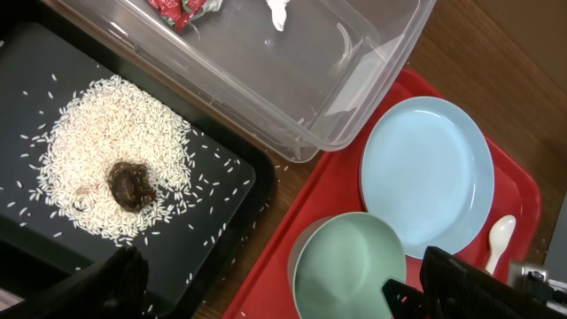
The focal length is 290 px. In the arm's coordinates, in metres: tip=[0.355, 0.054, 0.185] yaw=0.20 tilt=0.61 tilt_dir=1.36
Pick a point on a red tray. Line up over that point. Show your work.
Red tray: pixel (262, 300)
Spot straight below the gripper: (230, 212)
Gap right in the picture ≈ 0.034 m
Gap up in the picture ≈ -0.088 m
Picture right, in the arm's axes = (cos(yaw), sin(yaw)) = (cos(0.20), sin(0.20)) = (0.980, 0.199)
Picture up, in the arm's axes = (-sin(yaw), cos(yaw)) = (-0.199, 0.980)
Move = gap right × picture right + gap up × picture up = 0.034 × (0.980, 0.199) + (-0.088) × (-0.199, 0.980) = (0.051, -0.079) m
Goal = tip + move = (0.355, 0.054) + (0.051, -0.079) = (0.406, -0.025) m
Length of the move = √(0.051² + (-0.079)²) = 0.094 m
Lined up already (within 0.02 m)? 0.094 ≥ 0.02, so no
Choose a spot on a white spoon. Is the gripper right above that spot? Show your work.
White spoon: pixel (502, 229)
Spot straight below the gripper: (230, 212)
Gap right in the picture ≈ 0.344 m
Gap up in the picture ≈ -0.027 m
Picture right, in the arm's axes = (cos(yaw), sin(yaw)) = (cos(0.20), sin(0.20)) = (0.980, 0.199)
Picture up, in the arm's axes = (-sin(yaw), cos(yaw)) = (-0.199, 0.980)
Move = gap right × picture right + gap up × picture up = 0.344 × (0.980, 0.199) + (-0.027) × (-0.199, 0.980) = (0.342, 0.042) m
Goal = tip + move = (0.355, 0.054) + (0.342, 0.042) = (0.697, 0.096) m
Length of the move = √(0.342² + 0.042²) = 0.345 m
Lined up (within 0.02 m)? 0.345 ≥ 0.02, so no
